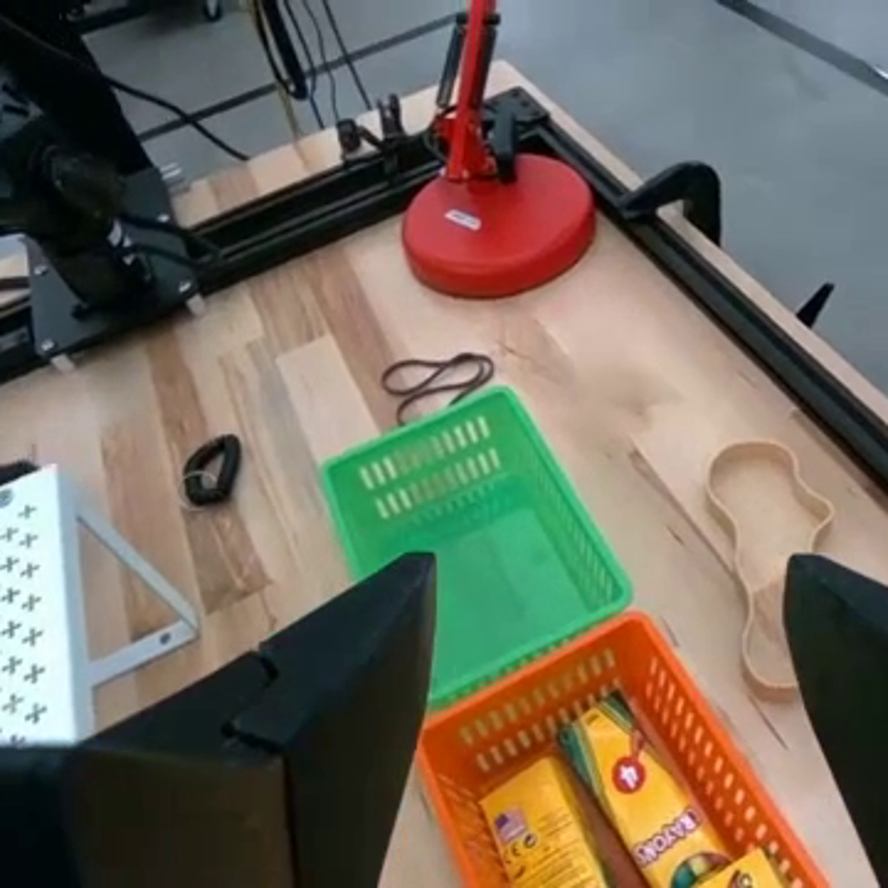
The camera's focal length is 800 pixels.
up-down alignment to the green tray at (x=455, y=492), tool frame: 5.2 in down.
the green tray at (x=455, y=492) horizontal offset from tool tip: 2.3 in to the left.
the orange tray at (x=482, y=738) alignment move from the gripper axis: 1.4 in to the left / 7.3 in down.
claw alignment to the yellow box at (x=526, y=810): 0.6 in to the left / 8.1 in down.
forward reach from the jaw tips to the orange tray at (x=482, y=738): 7.3 in.
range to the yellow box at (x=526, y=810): 13.3 in.
